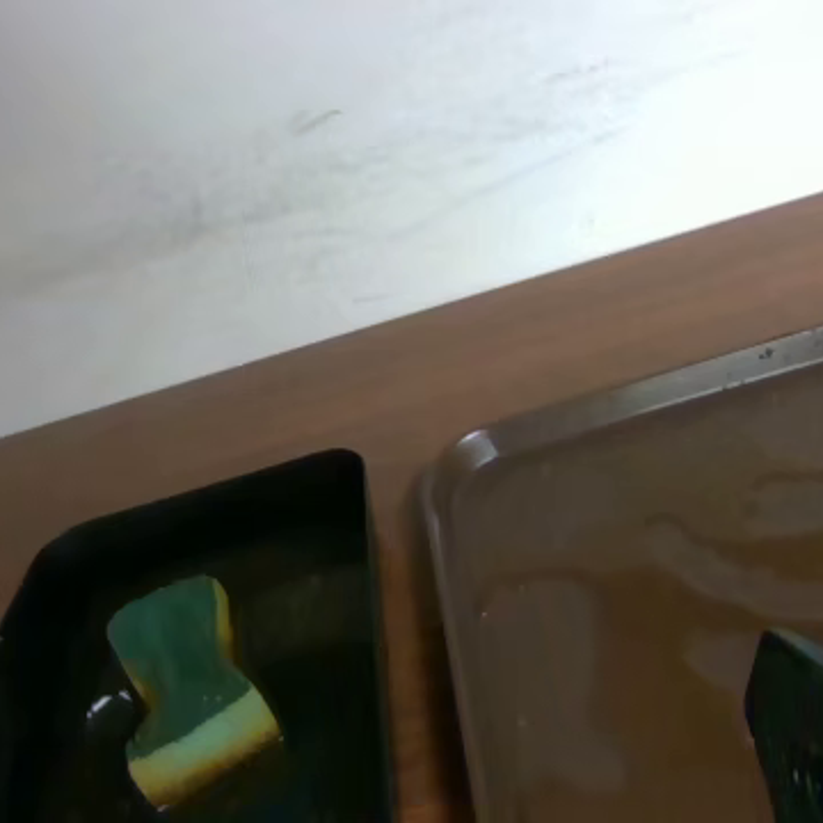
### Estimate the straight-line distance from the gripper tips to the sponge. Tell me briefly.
The gap from the gripper tips to the sponge is around 21.7 cm.

